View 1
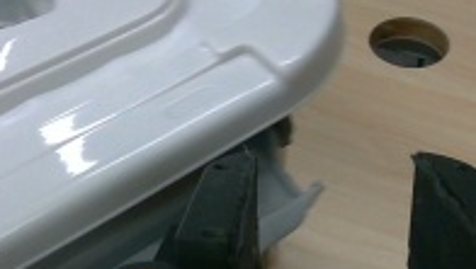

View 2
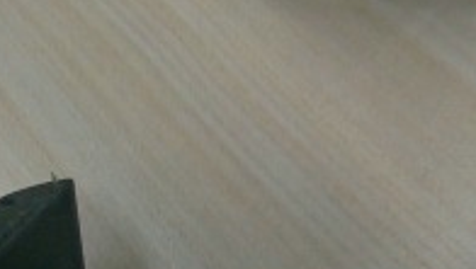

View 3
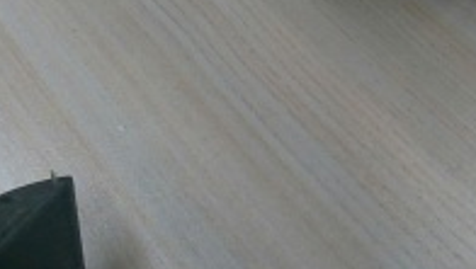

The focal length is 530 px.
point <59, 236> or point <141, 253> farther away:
point <141, 253>
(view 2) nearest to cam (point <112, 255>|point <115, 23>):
point <112, 255>
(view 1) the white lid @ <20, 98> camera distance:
12.7 centimeters
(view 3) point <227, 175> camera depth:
10.8 centimeters
